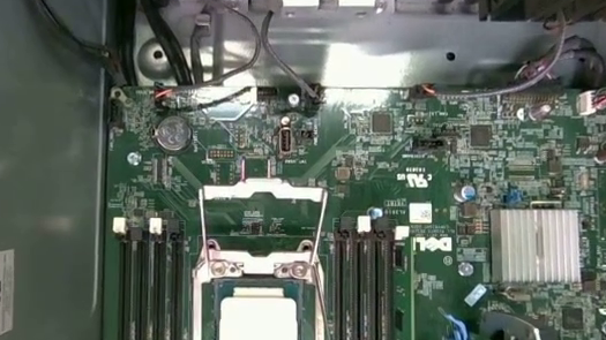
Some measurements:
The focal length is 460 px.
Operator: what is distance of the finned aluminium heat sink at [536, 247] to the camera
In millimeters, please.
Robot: Around 251 millimeters.
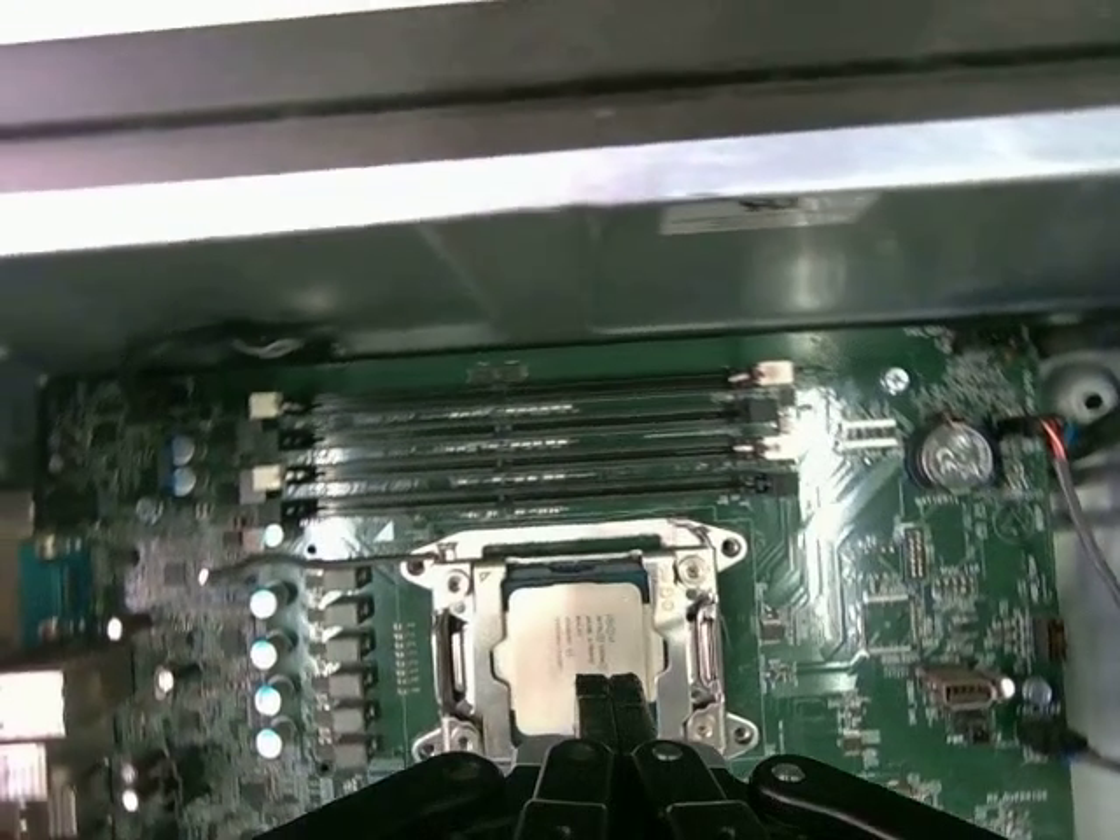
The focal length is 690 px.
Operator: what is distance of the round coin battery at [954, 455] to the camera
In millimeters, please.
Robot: Around 200 millimeters.
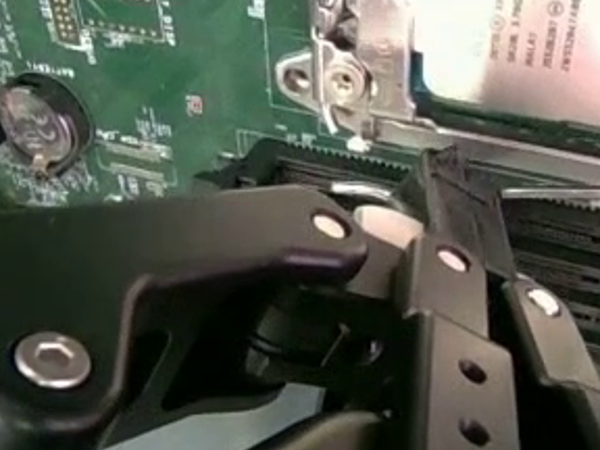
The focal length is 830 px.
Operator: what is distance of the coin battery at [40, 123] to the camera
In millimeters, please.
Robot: Around 190 millimeters.
